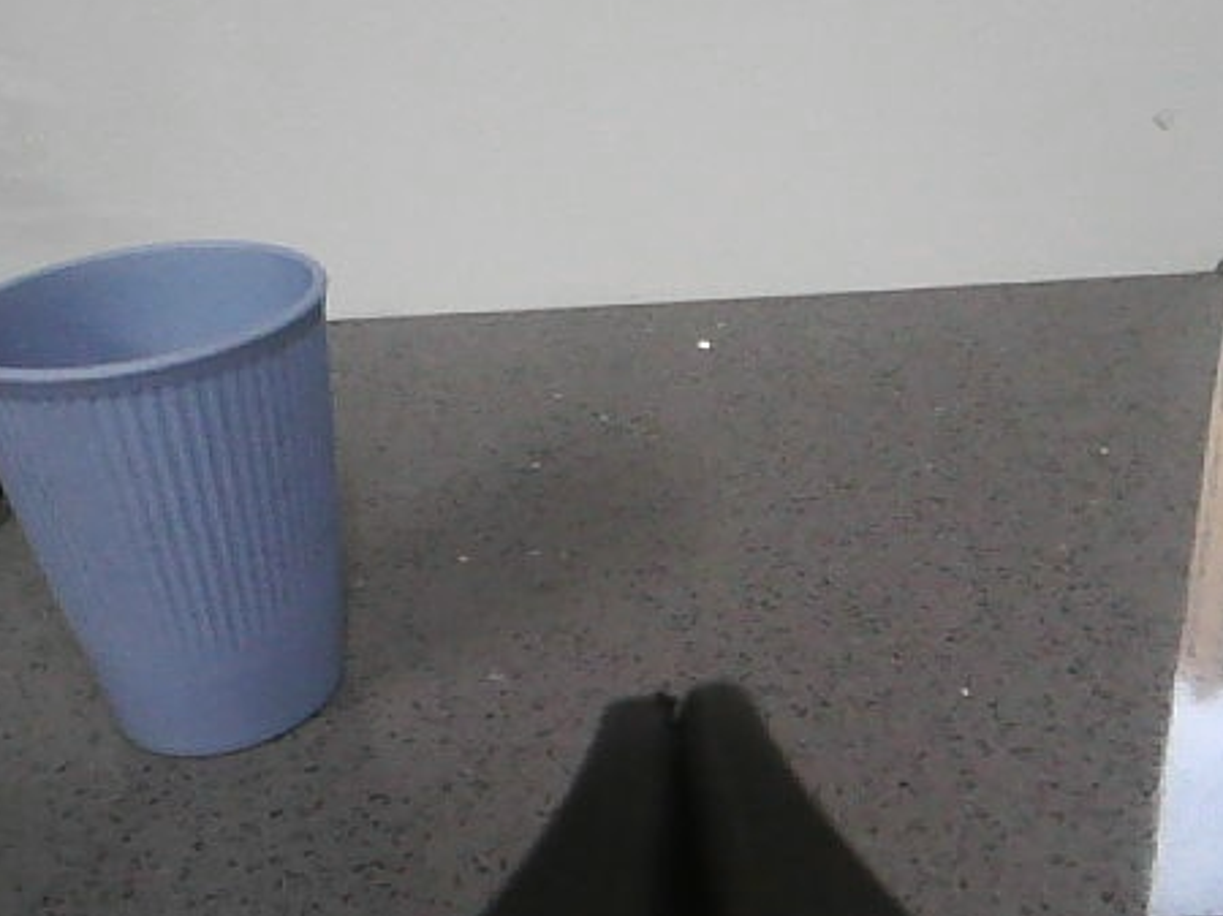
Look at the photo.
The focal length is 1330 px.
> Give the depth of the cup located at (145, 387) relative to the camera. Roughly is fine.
26 centimeters.
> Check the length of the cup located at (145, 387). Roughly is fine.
I make the cup located at (145, 387) about 12 centimeters.
